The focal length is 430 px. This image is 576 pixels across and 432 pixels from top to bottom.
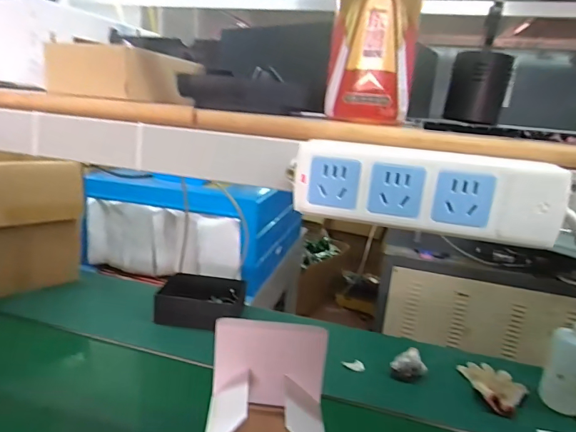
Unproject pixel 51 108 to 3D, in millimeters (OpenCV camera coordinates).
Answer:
(-217, -98, 391)

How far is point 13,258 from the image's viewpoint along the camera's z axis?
127.6cm

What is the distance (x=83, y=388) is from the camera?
56.98 inches

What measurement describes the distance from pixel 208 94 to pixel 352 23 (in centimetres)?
12.7

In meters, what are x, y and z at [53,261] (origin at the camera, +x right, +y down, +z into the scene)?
(-0.766, 0.149, 1.392)

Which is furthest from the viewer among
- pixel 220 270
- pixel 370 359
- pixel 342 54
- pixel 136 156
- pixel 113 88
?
pixel 220 270

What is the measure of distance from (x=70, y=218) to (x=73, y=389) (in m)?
0.591

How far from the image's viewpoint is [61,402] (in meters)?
1.436

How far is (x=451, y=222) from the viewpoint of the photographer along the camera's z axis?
27.6 cm

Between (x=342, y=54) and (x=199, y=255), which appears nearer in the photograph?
(x=342, y=54)

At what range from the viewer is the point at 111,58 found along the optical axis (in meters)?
0.406

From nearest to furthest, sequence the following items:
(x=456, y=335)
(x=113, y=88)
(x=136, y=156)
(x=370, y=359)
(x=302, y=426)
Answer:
(x=136, y=156) < (x=113, y=88) < (x=302, y=426) < (x=370, y=359) < (x=456, y=335)

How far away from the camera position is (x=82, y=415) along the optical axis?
141.6 centimetres

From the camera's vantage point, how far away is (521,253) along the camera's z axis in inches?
71.33

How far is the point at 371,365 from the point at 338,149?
0.950m

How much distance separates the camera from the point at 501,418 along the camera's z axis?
3.120 feet

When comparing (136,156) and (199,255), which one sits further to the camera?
(199,255)

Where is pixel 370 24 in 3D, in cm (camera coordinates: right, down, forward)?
(6.2, -14.4, 32.2)

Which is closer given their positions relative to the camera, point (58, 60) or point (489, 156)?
point (489, 156)

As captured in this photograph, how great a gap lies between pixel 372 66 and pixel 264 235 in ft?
4.598

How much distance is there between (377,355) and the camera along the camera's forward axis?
112.3cm

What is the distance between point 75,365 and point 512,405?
1.344m

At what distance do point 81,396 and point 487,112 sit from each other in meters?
1.534
